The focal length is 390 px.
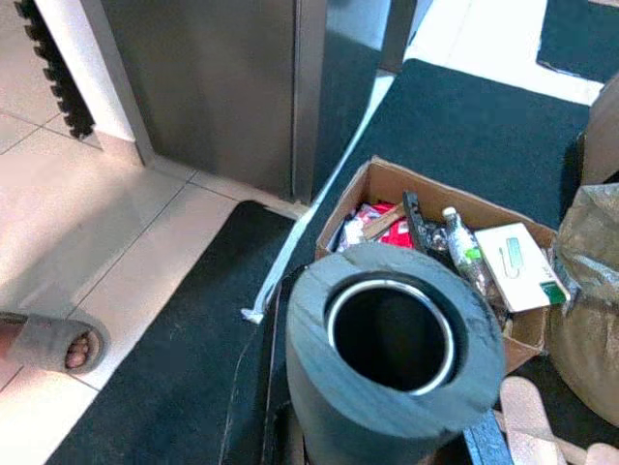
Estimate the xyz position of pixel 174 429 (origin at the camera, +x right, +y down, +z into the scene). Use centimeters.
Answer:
(-26.3, 39.3, 75.8)

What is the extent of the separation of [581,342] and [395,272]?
86.2 centimetres

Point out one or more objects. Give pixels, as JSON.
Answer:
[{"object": "grey foam sleeve", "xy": [392, 361]}]

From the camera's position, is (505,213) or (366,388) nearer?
(366,388)

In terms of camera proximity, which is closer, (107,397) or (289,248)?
(107,397)

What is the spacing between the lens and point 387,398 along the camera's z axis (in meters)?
0.060

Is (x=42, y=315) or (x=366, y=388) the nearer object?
(x=366, y=388)

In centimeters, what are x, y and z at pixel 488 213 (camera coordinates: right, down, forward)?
(41.2, -3.0, 90.6)

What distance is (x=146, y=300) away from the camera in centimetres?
90.6

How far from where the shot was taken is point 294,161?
0.966 metres

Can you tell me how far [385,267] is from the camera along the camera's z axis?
0.065m

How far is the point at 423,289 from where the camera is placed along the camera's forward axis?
0.210ft

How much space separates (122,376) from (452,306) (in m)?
0.897

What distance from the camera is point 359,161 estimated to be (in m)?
1.224

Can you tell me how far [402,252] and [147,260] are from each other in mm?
996

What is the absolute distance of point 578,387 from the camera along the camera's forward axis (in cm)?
76.6

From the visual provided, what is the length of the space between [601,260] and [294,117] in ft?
2.132

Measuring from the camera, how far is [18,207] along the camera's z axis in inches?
41.30
